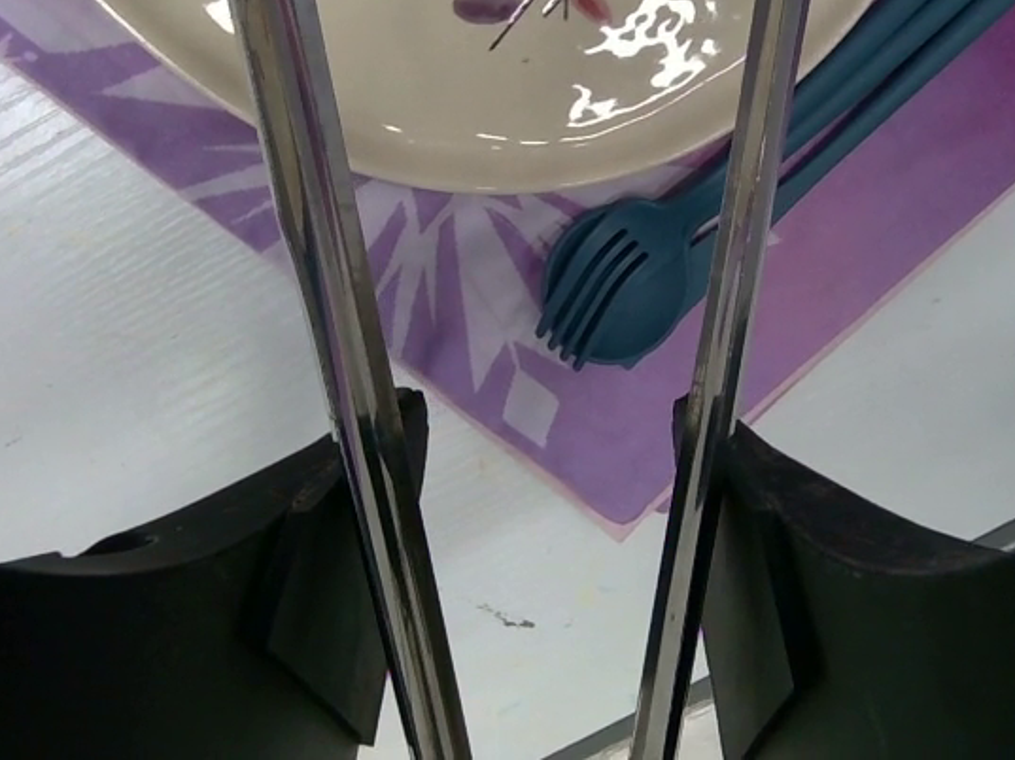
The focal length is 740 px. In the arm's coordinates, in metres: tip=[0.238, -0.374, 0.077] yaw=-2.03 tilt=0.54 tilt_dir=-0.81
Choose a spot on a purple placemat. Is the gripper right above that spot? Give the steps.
Purple placemat: pixel (454, 258)
Spot straight below the gripper: (518, 303)
Error right in the image ≈ -0.016 m
Error up in the image ≈ 0.013 m
Image right, in the arm's axes = (cos(yaw), sin(yaw)) = (cos(-2.03), sin(-2.03)) = (-0.443, -0.896)
Image up, in the arm's axes = (-sin(yaw), cos(yaw)) = (0.896, -0.443)
Move = error right · image right + error up · image up = -0.016 · (-0.443, -0.896) + 0.013 · (0.896, -0.443) = (0.019, 0.009) m
Goal = tip + move = (0.238, -0.374) + (0.019, 0.009) = (0.257, -0.365) m
Length of the move = √(0.019² + 0.009²) = 0.021 m
Lined up (within 0.02 m)? 0.021 ≥ 0.02, so no
